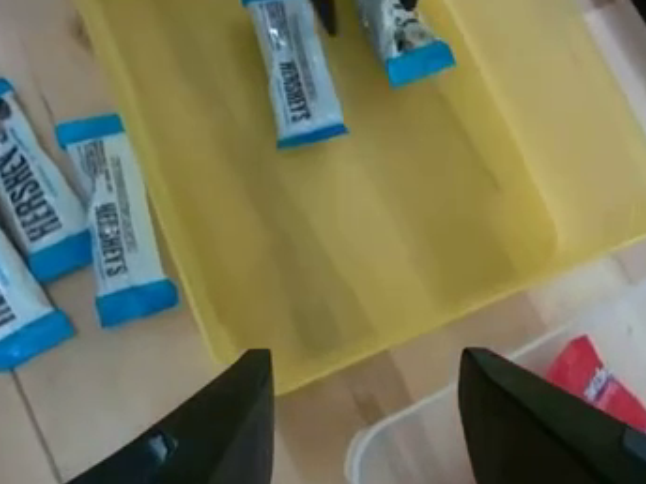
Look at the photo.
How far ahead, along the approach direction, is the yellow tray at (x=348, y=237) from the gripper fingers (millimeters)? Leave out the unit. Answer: 174
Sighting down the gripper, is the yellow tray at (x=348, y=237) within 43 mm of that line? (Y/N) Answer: Y.
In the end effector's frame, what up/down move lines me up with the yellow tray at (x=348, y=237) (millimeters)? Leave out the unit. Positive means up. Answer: -25
